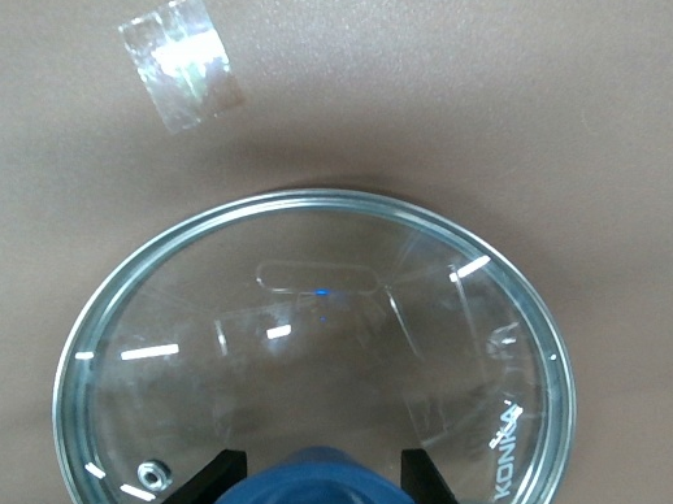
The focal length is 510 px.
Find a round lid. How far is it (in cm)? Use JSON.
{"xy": [289, 321], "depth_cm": 16.2}
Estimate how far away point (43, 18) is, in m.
0.132
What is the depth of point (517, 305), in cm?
16.4
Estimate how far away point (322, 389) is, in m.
0.170
